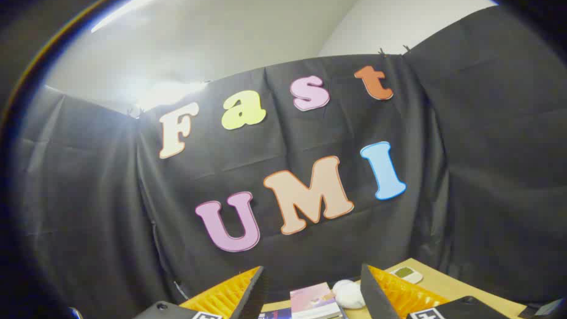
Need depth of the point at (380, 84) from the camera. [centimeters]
96.7
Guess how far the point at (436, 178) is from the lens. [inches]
32.5
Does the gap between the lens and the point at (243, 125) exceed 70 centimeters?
yes
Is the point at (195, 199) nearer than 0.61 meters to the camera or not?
no
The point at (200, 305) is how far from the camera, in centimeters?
7.4
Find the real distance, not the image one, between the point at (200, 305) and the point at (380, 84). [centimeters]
121.1
